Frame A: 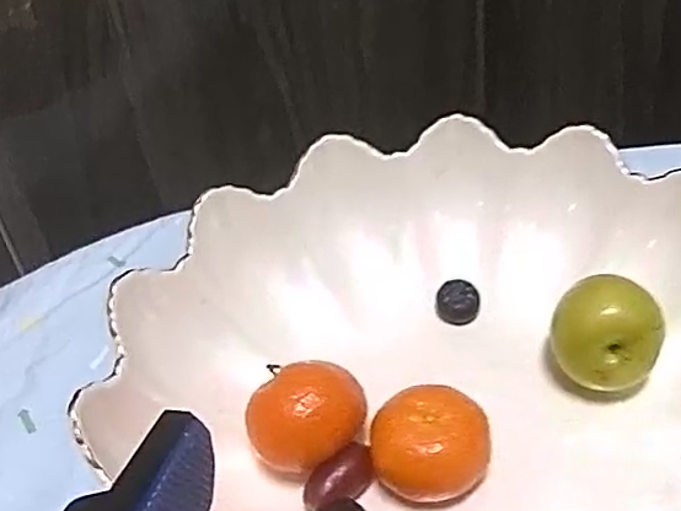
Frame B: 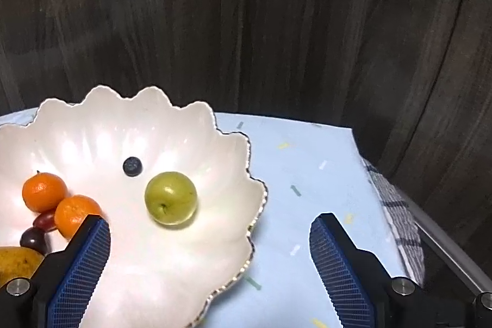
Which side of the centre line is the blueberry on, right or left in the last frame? Left
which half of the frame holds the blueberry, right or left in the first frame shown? Right
